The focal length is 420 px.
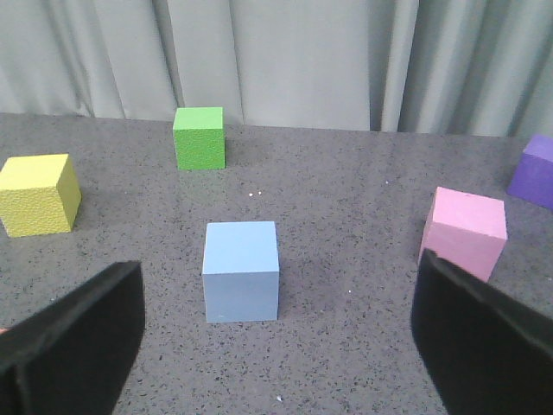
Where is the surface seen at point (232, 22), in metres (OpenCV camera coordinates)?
(-0.061, -0.228, 0.586)

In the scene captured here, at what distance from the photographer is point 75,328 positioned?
0.240 ft

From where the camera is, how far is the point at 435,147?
61.3 centimetres

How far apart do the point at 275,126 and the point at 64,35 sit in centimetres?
32.7

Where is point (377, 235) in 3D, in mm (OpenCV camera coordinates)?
(108, 51, 456)

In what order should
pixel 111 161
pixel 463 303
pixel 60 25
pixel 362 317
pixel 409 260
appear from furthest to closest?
pixel 60 25, pixel 111 161, pixel 409 260, pixel 362 317, pixel 463 303

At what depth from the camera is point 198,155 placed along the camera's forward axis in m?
0.54

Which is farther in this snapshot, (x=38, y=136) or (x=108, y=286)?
(x=38, y=136)

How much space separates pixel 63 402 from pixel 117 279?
2.5cm

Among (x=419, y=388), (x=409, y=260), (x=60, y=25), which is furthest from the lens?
(x=60, y=25)

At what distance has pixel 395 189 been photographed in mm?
526

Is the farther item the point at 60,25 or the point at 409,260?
the point at 60,25

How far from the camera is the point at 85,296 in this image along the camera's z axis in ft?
0.26

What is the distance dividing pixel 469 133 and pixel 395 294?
1.279 ft

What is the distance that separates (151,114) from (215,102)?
0.10 meters

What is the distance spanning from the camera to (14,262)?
41.4 centimetres

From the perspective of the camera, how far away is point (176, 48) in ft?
1.91

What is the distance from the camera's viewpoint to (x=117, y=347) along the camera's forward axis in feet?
0.29

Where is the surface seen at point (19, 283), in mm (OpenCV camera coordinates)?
(-237, 87, 393)

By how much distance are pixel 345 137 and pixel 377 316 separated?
0.32 metres

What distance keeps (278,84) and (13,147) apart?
38.0cm

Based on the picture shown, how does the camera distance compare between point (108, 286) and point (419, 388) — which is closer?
point (108, 286)

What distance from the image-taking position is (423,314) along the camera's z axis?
9.9 centimetres
